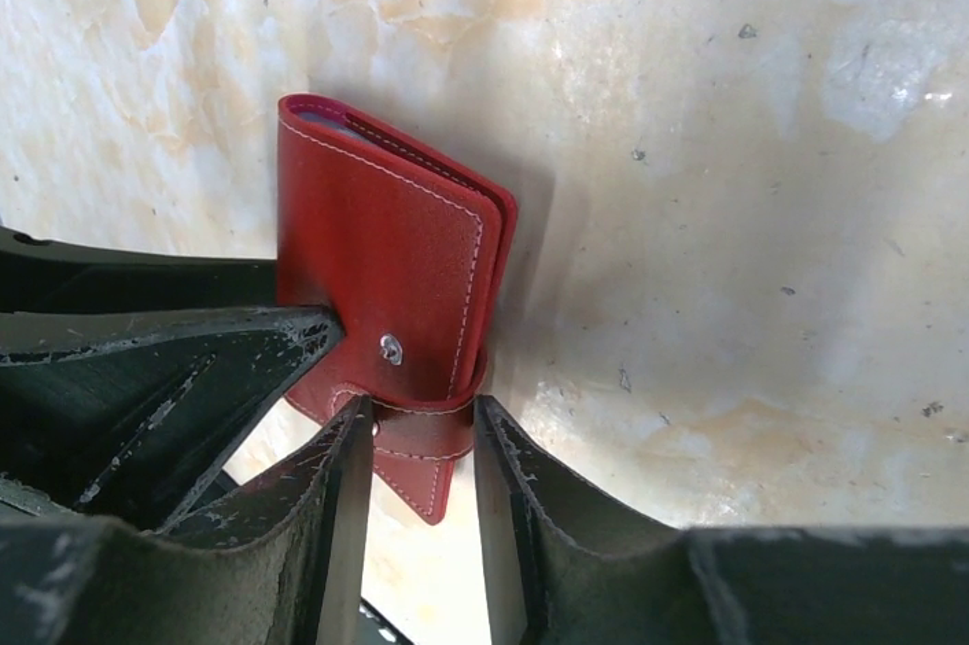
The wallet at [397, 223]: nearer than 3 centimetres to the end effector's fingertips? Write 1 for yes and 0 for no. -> 0
